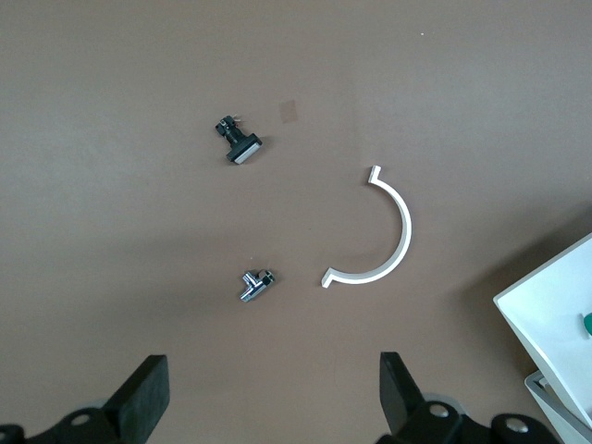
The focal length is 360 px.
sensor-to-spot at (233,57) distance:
50.8 centimeters
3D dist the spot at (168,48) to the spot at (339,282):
42.5 centimeters
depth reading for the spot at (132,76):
51.4 centimeters
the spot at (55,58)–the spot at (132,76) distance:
11.3 centimeters
